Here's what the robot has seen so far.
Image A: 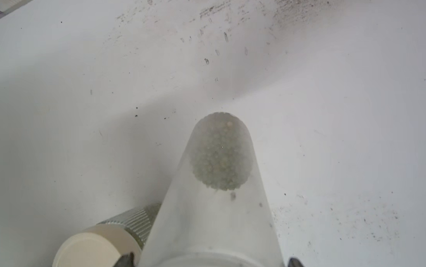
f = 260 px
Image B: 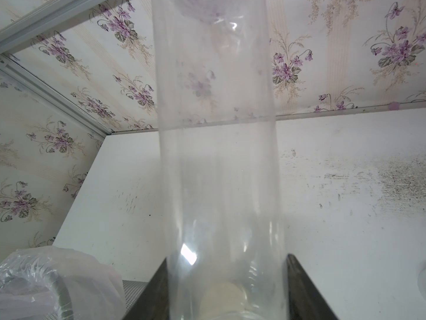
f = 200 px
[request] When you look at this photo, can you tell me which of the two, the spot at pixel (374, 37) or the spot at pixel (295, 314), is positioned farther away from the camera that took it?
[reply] When the spot at pixel (374, 37) and the spot at pixel (295, 314) are compared by camera distance, the farther is the spot at pixel (374, 37).
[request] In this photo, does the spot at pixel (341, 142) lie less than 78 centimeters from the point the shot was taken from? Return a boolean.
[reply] True
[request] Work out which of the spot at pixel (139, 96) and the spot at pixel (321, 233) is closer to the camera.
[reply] In the depth comparison of the spot at pixel (139, 96) and the spot at pixel (321, 233), the closer one is the spot at pixel (321, 233).
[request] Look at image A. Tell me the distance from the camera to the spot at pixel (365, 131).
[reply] In camera coordinates, the spot at pixel (365, 131) has a depth of 30.3 centimeters.
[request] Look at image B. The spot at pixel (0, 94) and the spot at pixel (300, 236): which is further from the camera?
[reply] For the spot at pixel (0, 94) versus the spot at pixel (300, 236), the deeper object is the spot at pixel (0, 94).
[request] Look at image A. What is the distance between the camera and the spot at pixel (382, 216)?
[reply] The spot at pixel (382, 216) sits 29.4 centimeters from the camera.
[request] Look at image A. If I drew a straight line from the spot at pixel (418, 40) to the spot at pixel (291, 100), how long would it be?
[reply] The distance of the spot at pixel (418, 40) from the spot at pixel (291, 100) is about 15.1 centimeters.
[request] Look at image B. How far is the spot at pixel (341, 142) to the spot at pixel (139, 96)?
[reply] The vector from the spot at pixel (341, 142) to the spot at pixel (139, 96) has a length of 60.6 centimeters.
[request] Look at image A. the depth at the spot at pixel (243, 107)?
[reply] The spot at pixel (243, 107) lies at roughly 33.9 centimeters from the camera.
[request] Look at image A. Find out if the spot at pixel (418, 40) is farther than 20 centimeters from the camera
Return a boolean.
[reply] True
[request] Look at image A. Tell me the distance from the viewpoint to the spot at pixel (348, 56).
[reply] The z-distance from the camera to the spot at pixel (348, 56) is 31.2 centimeters.
